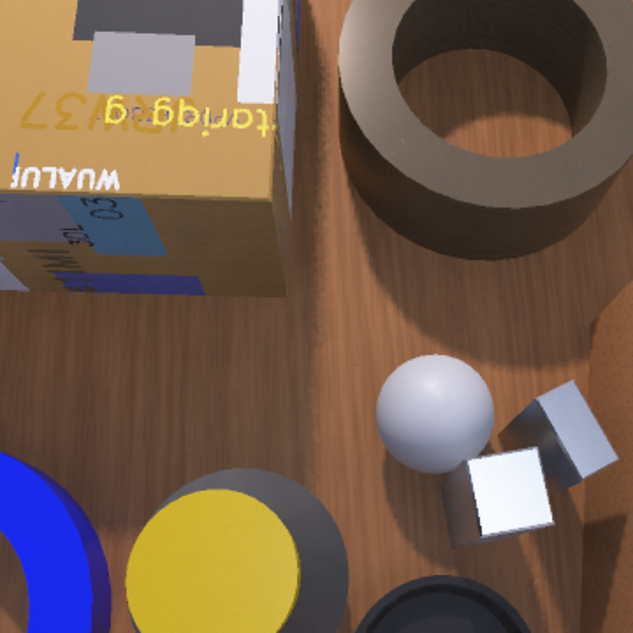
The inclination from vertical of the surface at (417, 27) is 0°.
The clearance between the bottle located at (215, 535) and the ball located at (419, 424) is 3.2 centimeters.
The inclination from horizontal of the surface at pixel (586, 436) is 0°.
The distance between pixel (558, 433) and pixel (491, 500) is 2.8 centimeters.
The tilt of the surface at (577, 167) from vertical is 90°.
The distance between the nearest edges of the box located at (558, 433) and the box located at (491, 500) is 0.6 centimeters.
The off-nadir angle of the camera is 18°.
